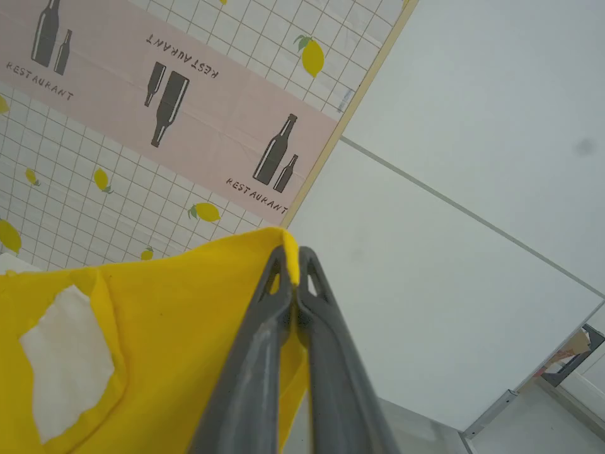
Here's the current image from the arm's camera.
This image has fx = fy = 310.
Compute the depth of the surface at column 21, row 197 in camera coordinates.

77.1 centimeters

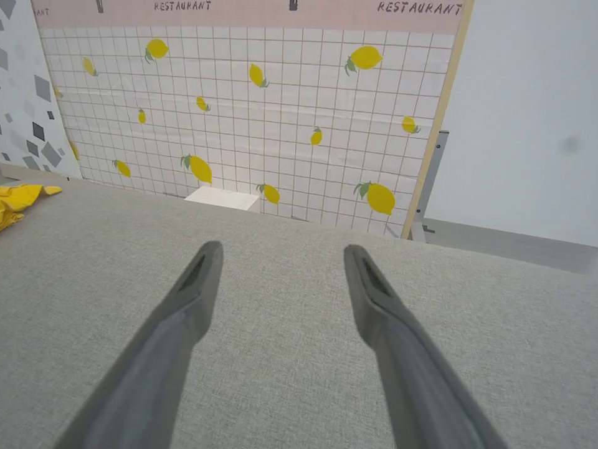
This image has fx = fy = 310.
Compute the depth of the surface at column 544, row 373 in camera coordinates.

25.3 centimeters

